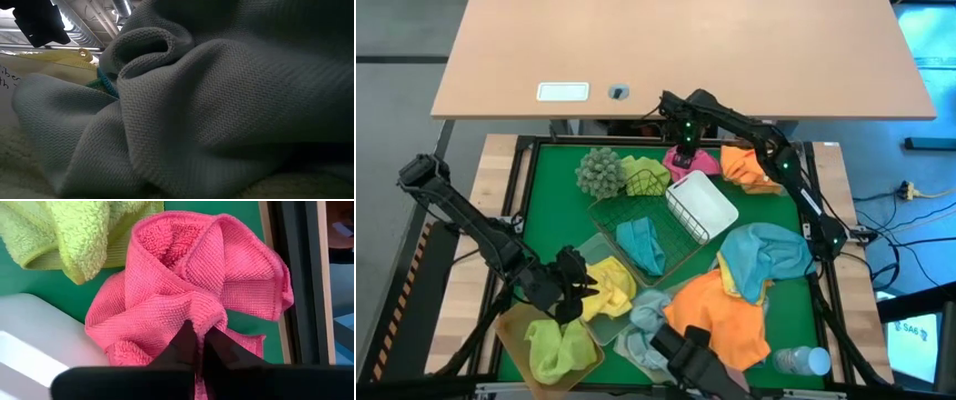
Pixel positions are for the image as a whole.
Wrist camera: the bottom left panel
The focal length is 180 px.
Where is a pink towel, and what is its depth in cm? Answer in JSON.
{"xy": [204, 284], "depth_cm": 10.6}
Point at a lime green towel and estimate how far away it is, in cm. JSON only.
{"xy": [72, 234], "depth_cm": 9.4}
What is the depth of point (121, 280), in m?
0.128
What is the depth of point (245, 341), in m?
0.137
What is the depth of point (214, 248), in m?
0.105
